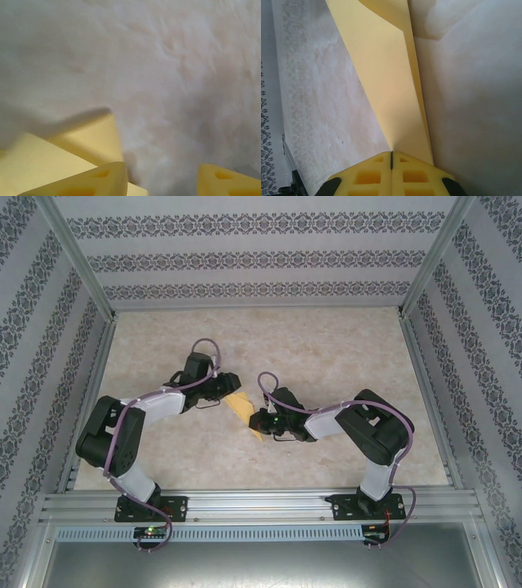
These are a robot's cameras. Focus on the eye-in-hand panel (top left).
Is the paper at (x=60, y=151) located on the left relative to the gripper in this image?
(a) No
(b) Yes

b

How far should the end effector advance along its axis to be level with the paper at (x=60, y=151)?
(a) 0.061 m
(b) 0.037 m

b

